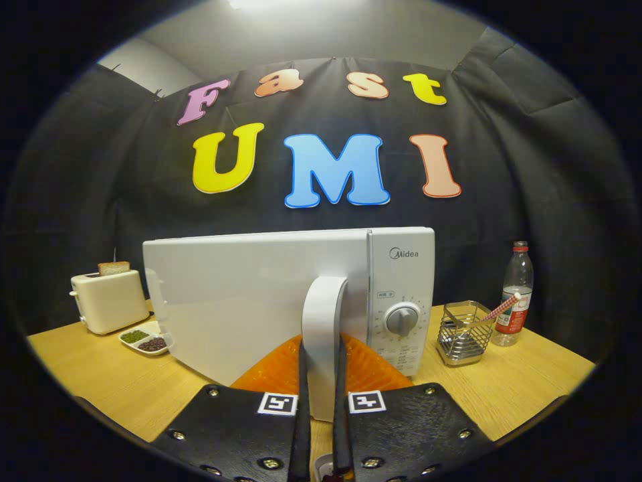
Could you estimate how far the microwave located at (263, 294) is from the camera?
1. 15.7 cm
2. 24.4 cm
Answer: 1
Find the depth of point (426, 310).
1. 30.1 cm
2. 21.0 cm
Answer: 2
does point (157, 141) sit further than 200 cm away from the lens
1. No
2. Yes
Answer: 1
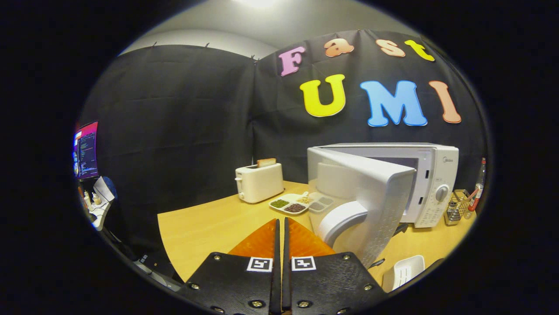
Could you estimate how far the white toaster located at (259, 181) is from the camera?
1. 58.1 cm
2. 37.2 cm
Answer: 1
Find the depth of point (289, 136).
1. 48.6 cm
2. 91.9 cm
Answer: 2
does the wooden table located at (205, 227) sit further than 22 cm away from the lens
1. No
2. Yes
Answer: 2
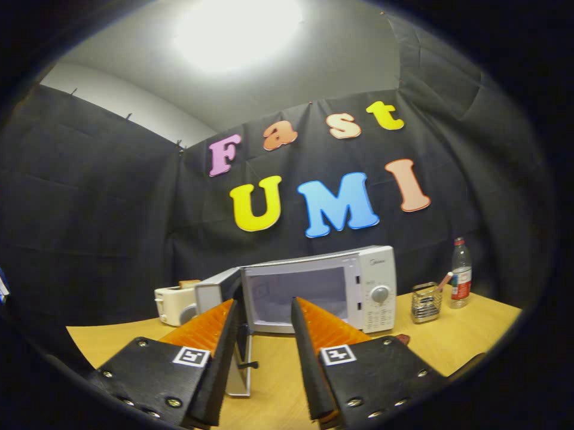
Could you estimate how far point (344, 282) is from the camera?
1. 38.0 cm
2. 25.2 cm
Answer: 1
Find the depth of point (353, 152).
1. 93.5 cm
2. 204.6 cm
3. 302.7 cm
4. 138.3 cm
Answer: 1
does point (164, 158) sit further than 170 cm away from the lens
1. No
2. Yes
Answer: 1
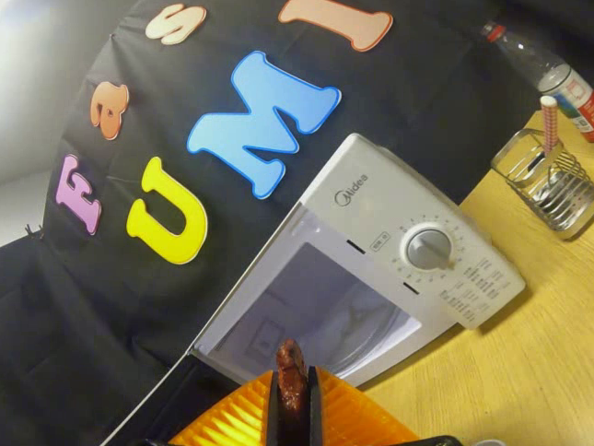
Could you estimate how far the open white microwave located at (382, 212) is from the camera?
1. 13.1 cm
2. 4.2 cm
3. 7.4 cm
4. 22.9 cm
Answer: 4
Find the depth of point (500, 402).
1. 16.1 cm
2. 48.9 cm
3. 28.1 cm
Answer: 1
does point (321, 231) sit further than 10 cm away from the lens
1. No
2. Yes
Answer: 2
